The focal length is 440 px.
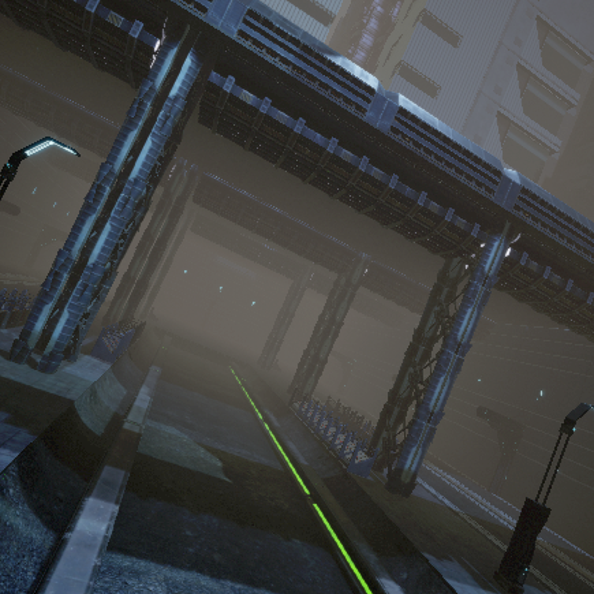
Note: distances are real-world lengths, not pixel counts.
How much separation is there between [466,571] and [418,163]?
1362 centimetres

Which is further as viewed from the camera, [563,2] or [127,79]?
[563,2]

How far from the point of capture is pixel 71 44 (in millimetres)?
15627

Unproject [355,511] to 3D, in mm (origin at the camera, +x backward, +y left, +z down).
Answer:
(-14753, -2061, 7435)

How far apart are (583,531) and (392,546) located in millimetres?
16288

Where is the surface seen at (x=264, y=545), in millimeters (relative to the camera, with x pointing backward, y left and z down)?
(-10902, 806, 6319)

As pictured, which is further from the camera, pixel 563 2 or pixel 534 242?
pixel 563 2

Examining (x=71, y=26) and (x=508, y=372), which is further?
(x=508, y=372)

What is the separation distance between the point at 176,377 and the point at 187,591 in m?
20.7

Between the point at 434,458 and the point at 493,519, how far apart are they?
13.5 metres

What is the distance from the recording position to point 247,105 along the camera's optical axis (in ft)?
50.6

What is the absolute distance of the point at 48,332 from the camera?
16.1 metres

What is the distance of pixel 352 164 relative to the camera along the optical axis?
1617 cm

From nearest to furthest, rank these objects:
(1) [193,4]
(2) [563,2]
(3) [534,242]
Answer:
1. (1) [193,4]
2. (3) [534,242]
3. (2) [563,2]

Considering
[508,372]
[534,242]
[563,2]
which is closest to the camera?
[534,242]

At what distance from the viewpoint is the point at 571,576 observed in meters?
15.4

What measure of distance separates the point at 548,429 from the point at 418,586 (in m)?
20.0

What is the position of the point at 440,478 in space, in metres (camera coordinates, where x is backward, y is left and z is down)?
(-24.79, -8.44, 10.66)

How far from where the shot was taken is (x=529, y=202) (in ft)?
57.4

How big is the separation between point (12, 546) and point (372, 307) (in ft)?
143

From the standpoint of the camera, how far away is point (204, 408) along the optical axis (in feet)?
74.4

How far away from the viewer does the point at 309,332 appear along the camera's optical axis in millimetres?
77104

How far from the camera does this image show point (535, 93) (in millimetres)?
48770
